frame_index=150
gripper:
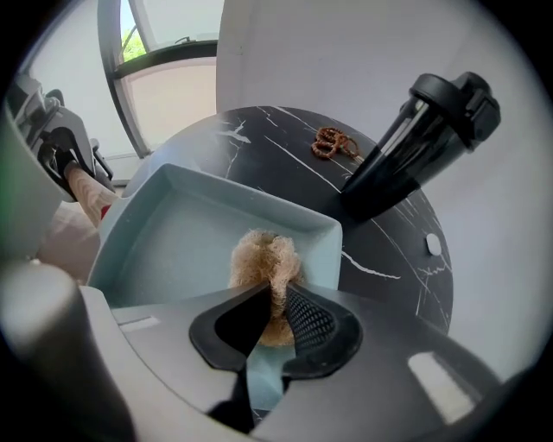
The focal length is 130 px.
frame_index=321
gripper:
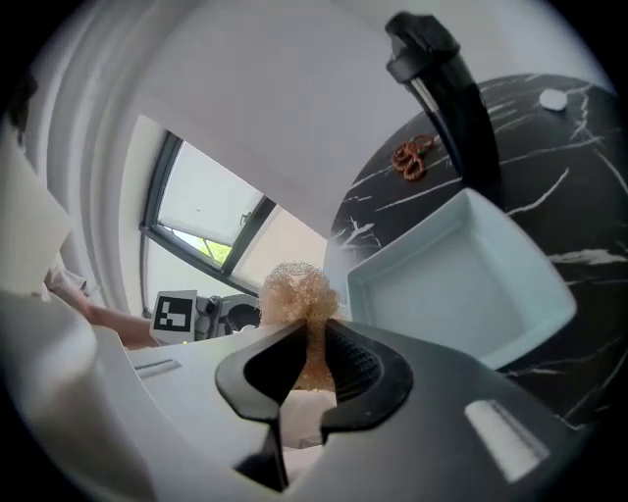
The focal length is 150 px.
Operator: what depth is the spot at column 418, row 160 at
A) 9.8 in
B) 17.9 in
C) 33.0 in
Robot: A) 9.8 in
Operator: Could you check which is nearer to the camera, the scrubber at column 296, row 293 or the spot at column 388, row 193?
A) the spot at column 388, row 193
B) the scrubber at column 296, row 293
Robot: B) the scrubber at column 296, row 293
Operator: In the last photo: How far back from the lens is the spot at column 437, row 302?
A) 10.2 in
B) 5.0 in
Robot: B) 5.0 in
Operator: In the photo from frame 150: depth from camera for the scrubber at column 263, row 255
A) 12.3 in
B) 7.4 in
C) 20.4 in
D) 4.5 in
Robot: D) 4.5 in
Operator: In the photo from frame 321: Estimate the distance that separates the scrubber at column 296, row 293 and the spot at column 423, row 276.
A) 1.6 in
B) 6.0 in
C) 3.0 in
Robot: B) 6.0 in
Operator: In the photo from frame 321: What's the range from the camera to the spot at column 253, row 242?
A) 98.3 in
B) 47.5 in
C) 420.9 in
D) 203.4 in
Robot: B) 47.5 in
